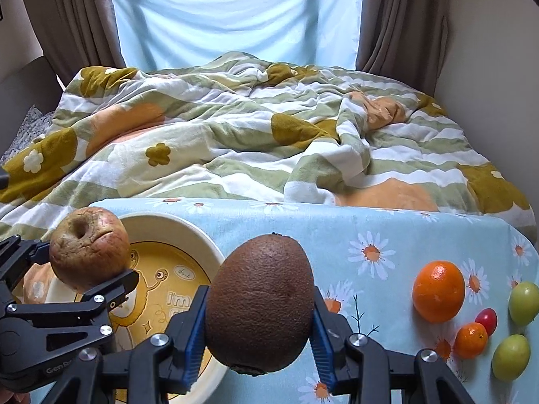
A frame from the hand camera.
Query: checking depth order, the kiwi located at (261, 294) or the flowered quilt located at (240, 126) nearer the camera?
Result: The closer one is the kiwi.
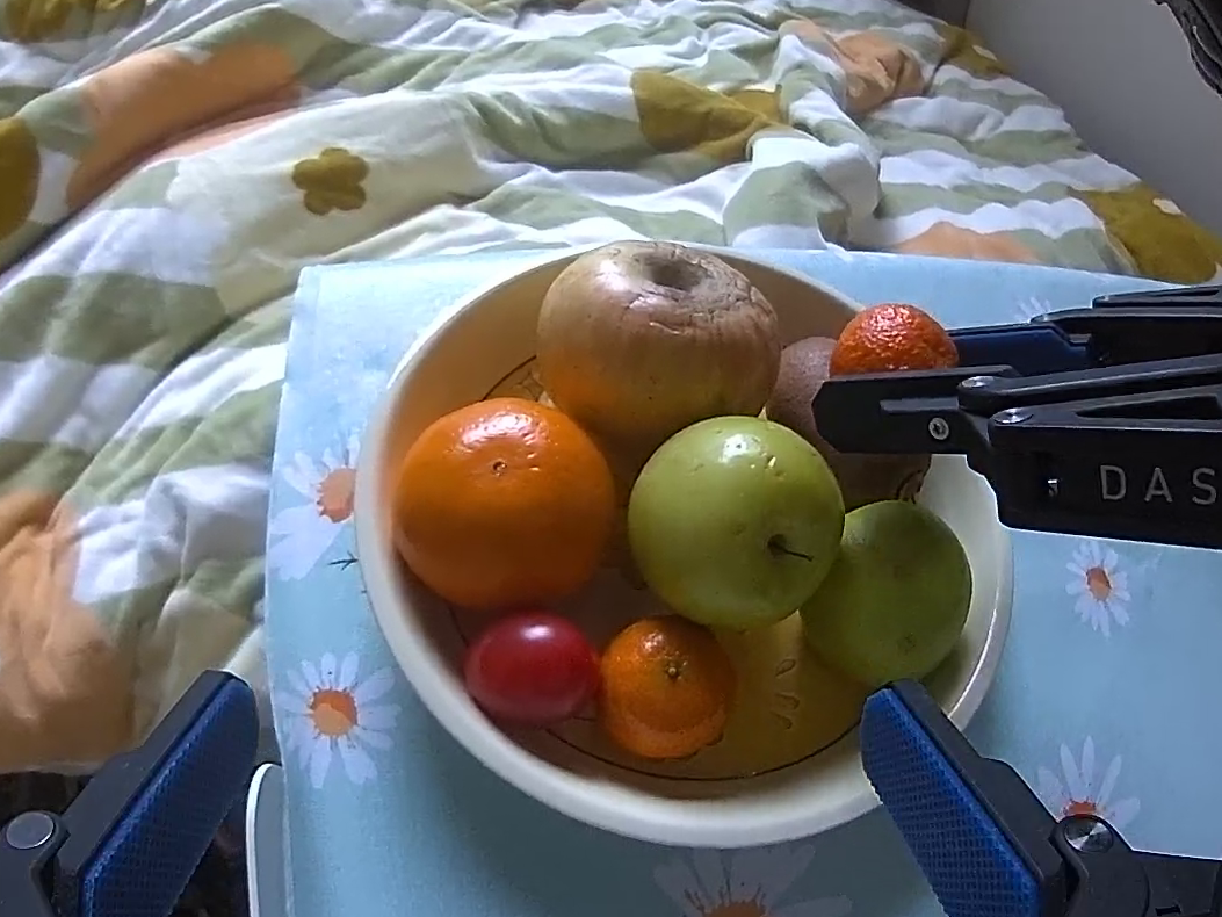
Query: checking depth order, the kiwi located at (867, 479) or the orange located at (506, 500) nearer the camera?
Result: The closer one is the orange.
